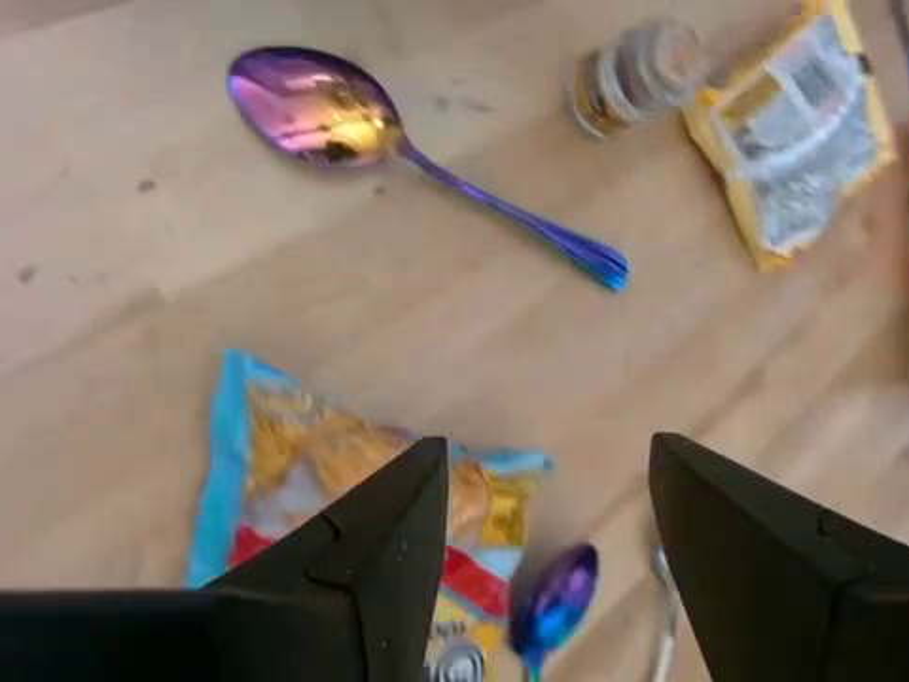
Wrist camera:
How far must the fingertips go to be at the spoon at pixel 548,616? About 0.198m from the spoon at pixel 548,616.
